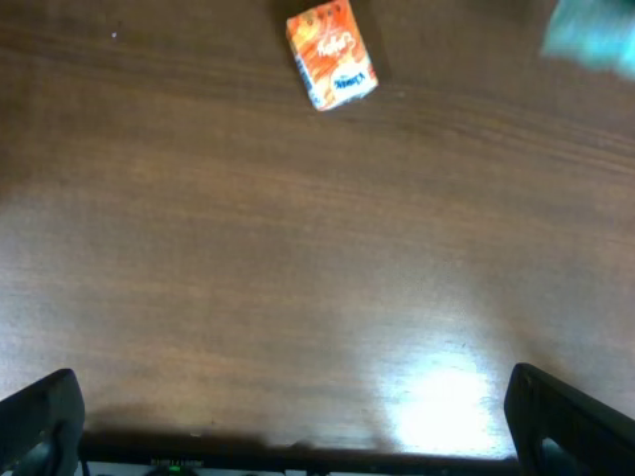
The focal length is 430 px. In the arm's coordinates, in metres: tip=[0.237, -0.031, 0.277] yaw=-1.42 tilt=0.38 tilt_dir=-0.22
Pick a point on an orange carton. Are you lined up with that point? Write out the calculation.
Orange carton: at (324, 35)
Where the gripper would land: (248, 243)
Error right in the picture ≈ 0.058 m
Error up in the picture ≈ 0.170 m
Picture right, in the arm's axes = (cos(yaw), sin(yaw)) = (cos(-1.42), sin(-1.42)) = (0.150, -0.989)
Picture up, in the arm's axes = (-sin(yaw), cos(yaw)) = (0.989, 0.150)
Move = error right × picture right + error up × picture up = 0.058 × (0.150, -0.989) + 0.170 × (0.989, 0.150) = (0.177, -0.032) m
Target = tip + move = (0.237, -0.031) + (0.177, -0.032) = (0.414, -0.063) m
Length of the move = √(0.177² + (-0.032)²) = 0.180 m
Lined up (within 0.02 m)? 0.180 ≥ 0.02, so no
